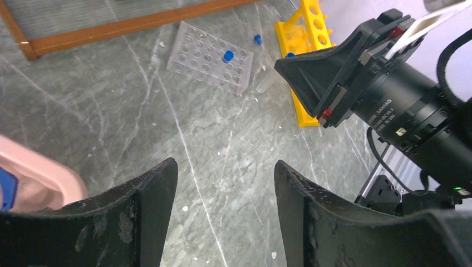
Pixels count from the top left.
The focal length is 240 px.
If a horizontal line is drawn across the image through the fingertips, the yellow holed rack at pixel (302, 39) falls above it.
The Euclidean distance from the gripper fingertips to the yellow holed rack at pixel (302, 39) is 437 mm.
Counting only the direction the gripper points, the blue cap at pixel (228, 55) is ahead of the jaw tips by 223 mm.
